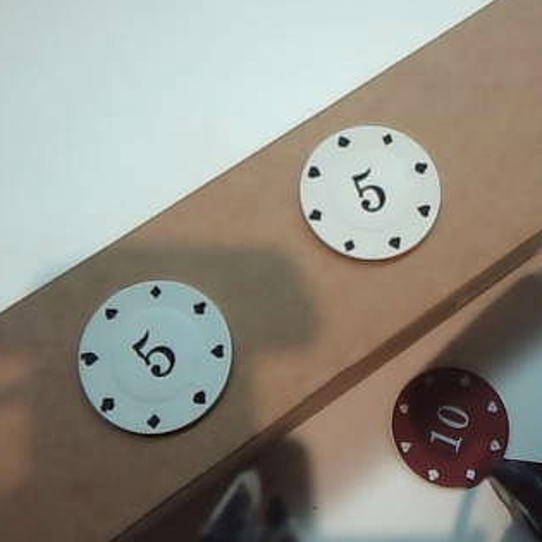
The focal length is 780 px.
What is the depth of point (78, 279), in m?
0.206
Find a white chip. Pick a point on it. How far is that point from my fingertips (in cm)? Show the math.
Where the fingertips would meet: pixel (251, 528), depth ≈ 9.5 cm
White chip: pixel (159, 343), depth ≈ 19.9 cm
Forward = object depth − fingertip depth = 19.9 − 9.5 = 10.4 cm
Right of the fingertips ≈ -3.4 cm
Down from the fingertips ≈ -0.5 cm
Distance = √(forward² + right² + down²) = √(10.4² + (-3.4)² + (-0.5)²) = 11.0 cm
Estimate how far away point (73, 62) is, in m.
0.296
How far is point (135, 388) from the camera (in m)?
0.196
